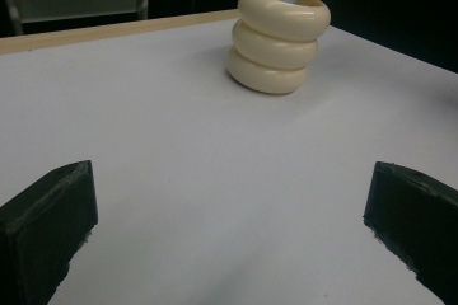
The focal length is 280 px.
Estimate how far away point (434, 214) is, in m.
0.067
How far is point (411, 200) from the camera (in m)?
0.072
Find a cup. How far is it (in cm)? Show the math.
Location: (276, 47)
Edges: (232, 36), (316, 50)
Span in the image = sqrt((316 - 232)^2 + (50 - 36)^2) = 85 px
True span: about 9.6 cm
Depth = focal length * true span / span in the image = 280 * 9.6 / 85 = 31.6 cm
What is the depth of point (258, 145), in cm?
26.0
